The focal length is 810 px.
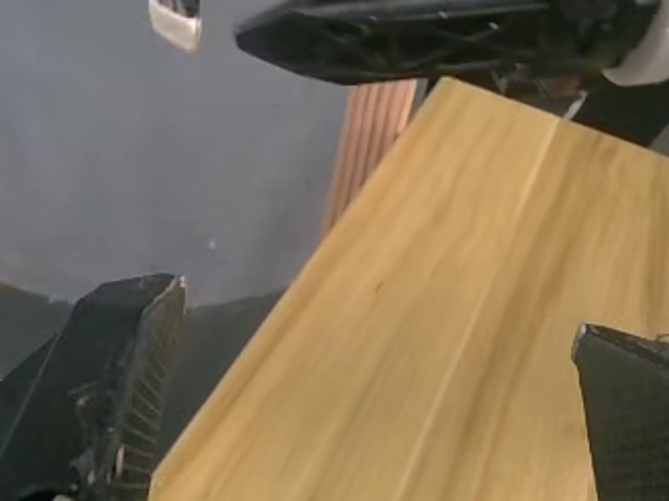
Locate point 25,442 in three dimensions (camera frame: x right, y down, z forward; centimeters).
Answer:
(-2.6, 1.6, 6.5)

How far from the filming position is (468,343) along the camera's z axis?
0.418 metres

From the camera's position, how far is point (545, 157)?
21.69 inches

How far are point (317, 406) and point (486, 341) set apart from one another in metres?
0.104

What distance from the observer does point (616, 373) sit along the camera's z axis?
9.7 cm

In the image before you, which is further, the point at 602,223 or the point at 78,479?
the point at 602,223

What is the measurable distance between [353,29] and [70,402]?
0.134 meters

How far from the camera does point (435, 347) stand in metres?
0.411

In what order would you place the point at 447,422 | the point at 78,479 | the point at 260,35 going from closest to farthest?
the point at 78,479, the point at 260,35, the point at 447,422

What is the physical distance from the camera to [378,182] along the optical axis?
0.504 m

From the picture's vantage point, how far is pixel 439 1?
0.183 meters

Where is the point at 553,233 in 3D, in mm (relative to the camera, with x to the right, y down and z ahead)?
(135, -10, 496)

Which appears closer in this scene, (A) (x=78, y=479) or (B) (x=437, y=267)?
(A) (x=78, y=479)

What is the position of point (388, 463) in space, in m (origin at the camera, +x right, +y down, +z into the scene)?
(0.024, 0.095, 0.355)

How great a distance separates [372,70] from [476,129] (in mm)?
382

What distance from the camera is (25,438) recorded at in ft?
0.215

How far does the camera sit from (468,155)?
1.767 ft

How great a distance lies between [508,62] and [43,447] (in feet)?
0.528

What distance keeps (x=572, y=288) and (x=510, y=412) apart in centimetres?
10.8

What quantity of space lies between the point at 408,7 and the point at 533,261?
315mm

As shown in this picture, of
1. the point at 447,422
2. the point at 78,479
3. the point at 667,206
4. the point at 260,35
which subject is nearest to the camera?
the point at 78,479

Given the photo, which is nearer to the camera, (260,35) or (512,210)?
(260,35)

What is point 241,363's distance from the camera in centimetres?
38.0
